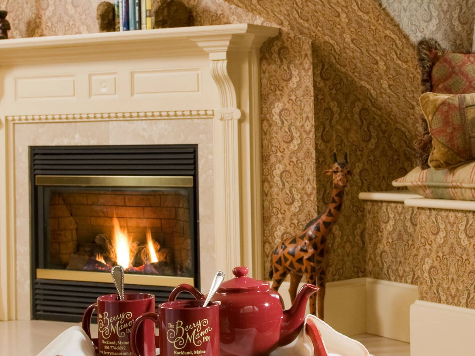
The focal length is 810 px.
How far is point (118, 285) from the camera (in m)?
1.476
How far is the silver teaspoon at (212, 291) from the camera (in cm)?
142.6
